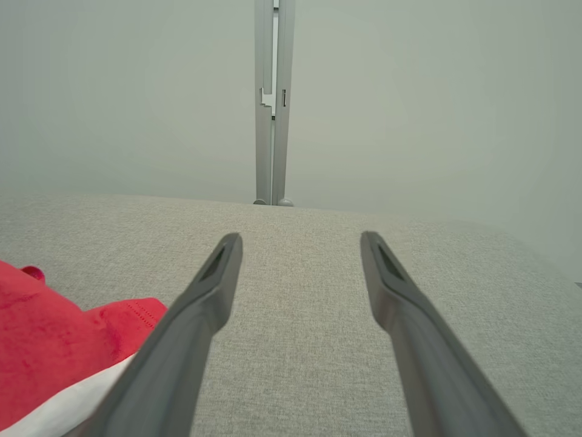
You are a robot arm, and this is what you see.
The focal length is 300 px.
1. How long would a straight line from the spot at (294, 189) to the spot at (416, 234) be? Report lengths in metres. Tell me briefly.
roughly 0.401 m
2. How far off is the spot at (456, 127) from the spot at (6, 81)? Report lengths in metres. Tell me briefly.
Somewhere around 1.052 m.
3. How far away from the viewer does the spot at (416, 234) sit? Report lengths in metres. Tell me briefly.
The depth is 0.415 m.
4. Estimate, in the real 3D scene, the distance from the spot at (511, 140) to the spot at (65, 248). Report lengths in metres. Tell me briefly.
Roughly 0.856 m.
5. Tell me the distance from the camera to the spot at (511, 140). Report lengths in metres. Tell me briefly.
Close to 0.671 m.
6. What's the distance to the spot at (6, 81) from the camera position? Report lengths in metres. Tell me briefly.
0.671 m or so.
